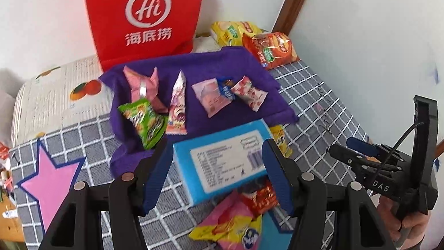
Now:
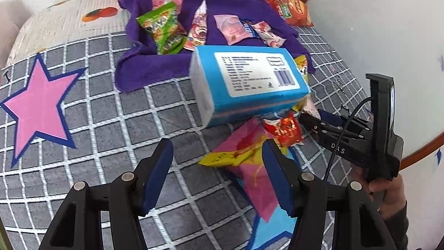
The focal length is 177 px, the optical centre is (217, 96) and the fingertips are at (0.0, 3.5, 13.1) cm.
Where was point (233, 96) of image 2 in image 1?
[207, 192]
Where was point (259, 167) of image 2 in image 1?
[231, 243]
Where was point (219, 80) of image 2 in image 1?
[195, 179]
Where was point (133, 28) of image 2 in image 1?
[116, 121]
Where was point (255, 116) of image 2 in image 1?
[234, 189]
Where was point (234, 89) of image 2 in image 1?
[209, 185]
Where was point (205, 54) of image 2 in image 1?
[182, 153]
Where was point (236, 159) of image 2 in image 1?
[215, 236]
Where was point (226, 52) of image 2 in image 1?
[201, 146]
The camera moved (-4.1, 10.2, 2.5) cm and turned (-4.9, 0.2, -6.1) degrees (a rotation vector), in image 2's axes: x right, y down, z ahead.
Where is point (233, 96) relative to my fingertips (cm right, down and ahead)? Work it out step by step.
In image 1: (207, 192)
Lens distortion: too large to triangulate
Estimated depth ≈ 18.7 cm
Right of the camera = (x − centre x) × depth / focal length = (233 − 217) × 18.7 / 177 = 1.7 cm
Down from the camera = (y − centre y) × depth / focal length = (96 − 96) × 18.7 / 177 = 0.0 cm
Offset = (right, down, depth) − fingertips = (1.7, 0.0, 18.7) − (0.0, 3.5, 13.1) = (1.7, -3.5, 5.6) cm
Would the fingertips close on that exact spot? no
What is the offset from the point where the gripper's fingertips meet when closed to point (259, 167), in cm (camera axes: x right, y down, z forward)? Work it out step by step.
In image 1: (231, 243)
Lens distortion: too large to triangulate
Estimated depth ≈ 15.5 cm
Right of the camera ≈ 4.0 cm
Down from the camera ≈ 6.7 cm
Offset = (right, down, depth) − fingertips = (4.0, 6.7, 15.5) − (0.0, 3.5, 13.1) = (4.0, 3.2, 2.4) cm
Would the fingertips close on that exact spot? no
